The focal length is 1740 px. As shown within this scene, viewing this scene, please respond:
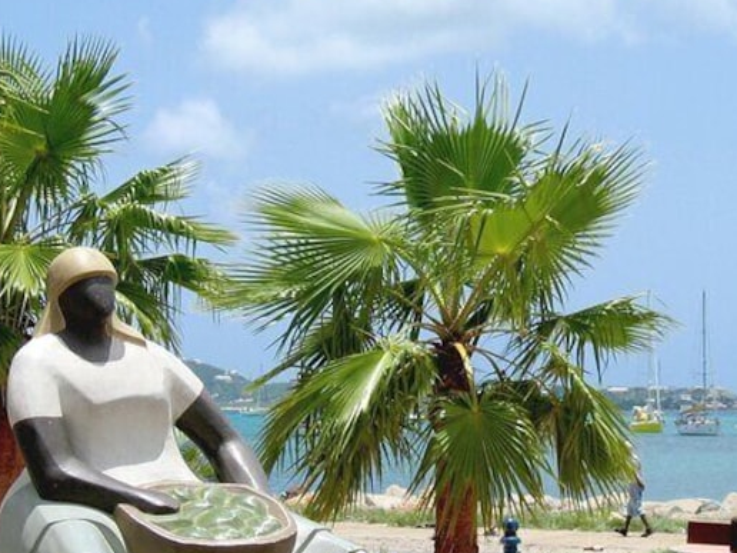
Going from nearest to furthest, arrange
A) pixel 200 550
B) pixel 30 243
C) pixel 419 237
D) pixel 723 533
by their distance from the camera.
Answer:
pixel 200 550
pixel 723 533
pixel 419 237
pixel 30 243

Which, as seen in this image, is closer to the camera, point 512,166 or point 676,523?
point 512,166

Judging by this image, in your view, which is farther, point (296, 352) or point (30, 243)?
point (30, 243)

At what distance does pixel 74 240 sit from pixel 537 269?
15.9 ft

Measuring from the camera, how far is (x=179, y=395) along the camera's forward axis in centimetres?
887

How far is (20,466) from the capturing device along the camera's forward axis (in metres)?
15.3

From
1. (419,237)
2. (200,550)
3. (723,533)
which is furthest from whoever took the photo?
(419,237)

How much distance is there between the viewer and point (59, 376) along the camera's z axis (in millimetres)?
8358

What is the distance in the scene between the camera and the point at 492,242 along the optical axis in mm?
11730

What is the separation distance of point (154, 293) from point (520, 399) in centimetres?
448

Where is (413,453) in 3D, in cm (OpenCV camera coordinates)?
(30, 119, 1175)

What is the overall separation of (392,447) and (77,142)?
444cm

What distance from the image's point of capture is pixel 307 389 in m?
11.6

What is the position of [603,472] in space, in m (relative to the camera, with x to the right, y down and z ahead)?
(1.62, 1.35, 11.94)

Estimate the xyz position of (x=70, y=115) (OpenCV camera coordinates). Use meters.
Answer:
(-2.46, -1.33, 14.45)

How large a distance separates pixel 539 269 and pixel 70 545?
16.4ft

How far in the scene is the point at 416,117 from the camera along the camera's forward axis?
12573 mm

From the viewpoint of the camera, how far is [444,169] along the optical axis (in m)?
12.5

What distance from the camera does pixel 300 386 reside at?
12.2 metres

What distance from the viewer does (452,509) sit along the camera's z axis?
11.5 m

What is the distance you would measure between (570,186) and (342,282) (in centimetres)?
174

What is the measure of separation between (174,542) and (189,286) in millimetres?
7929
